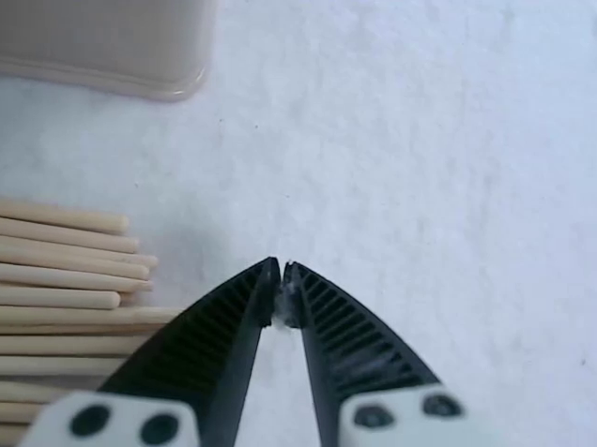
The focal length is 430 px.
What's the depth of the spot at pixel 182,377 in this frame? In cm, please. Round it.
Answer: From the lens, the spot at pixel 182,377 is about 9 centimeters away.
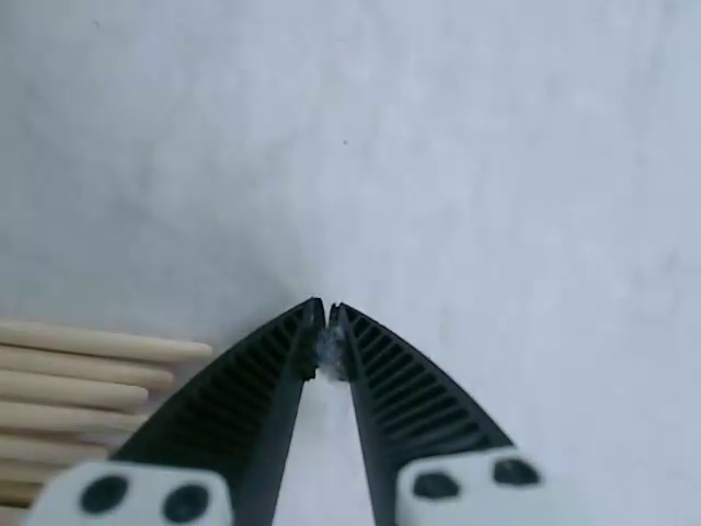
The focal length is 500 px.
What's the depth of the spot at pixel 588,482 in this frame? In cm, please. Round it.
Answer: From the lens, the spot at pixel 588,482 is about 19 centimeters away.
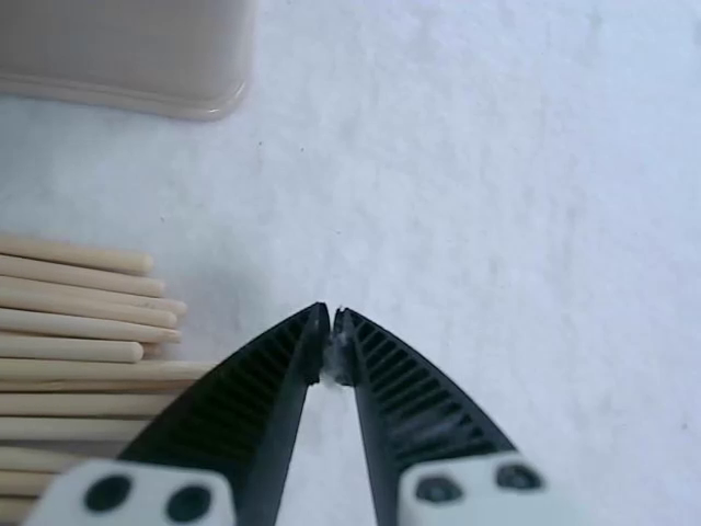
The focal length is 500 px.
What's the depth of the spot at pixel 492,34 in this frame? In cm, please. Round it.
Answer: From the lens, the spot at pixel 492,34 is about 25 centimeters away.
